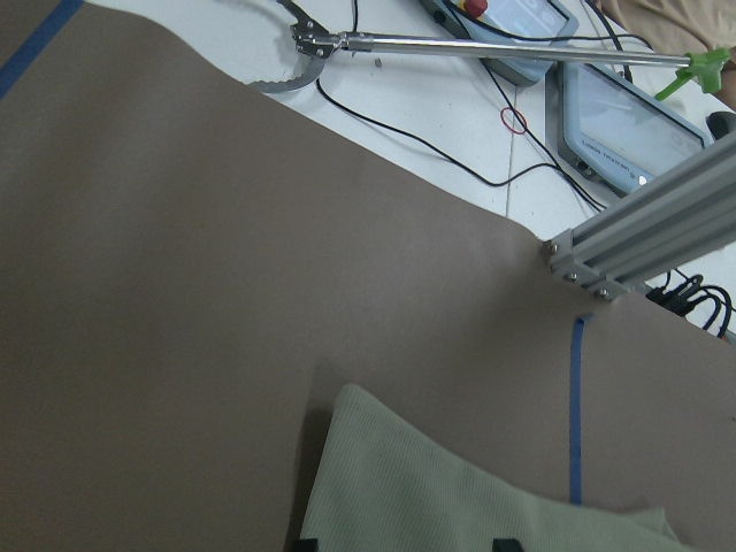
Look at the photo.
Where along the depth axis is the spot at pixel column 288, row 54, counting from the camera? Approx. 53.2 cm.
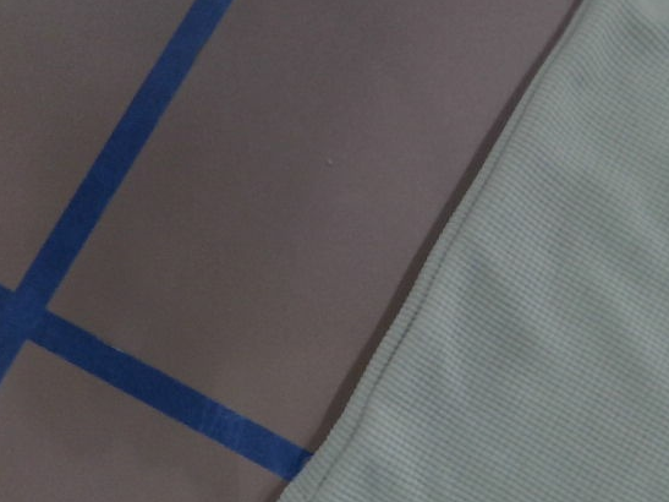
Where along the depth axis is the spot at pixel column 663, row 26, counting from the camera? Approx. 18.7 cm.
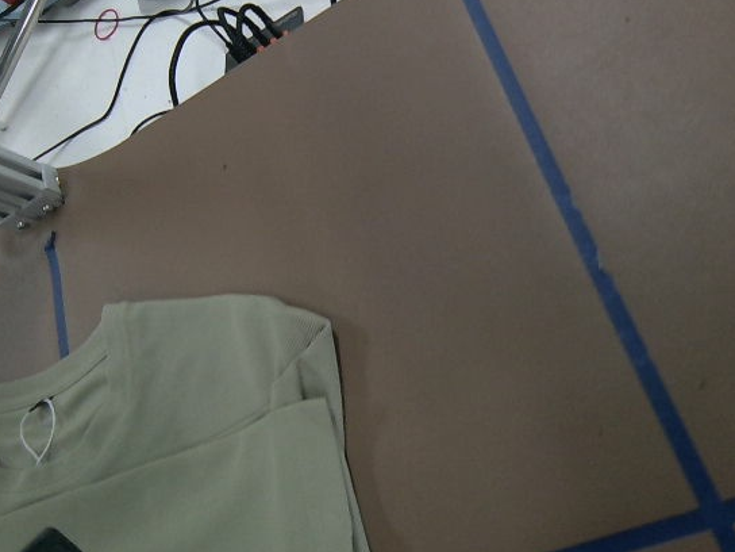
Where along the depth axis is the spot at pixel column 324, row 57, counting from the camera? Approx. 45.8 cm.
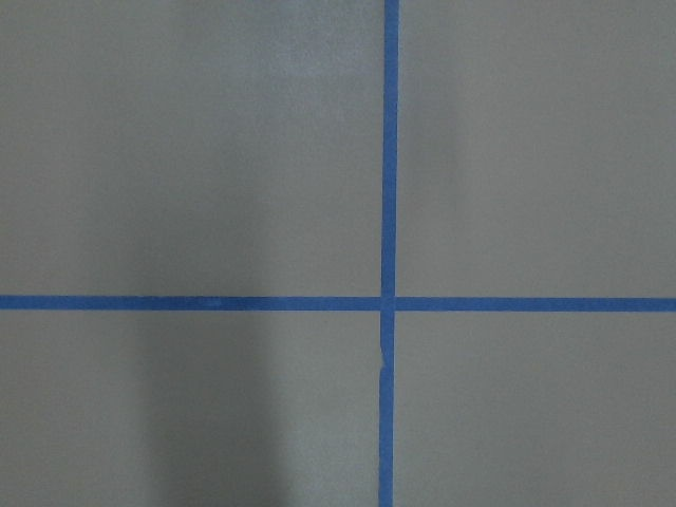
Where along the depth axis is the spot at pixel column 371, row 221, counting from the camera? Approx. 34.1 cm.
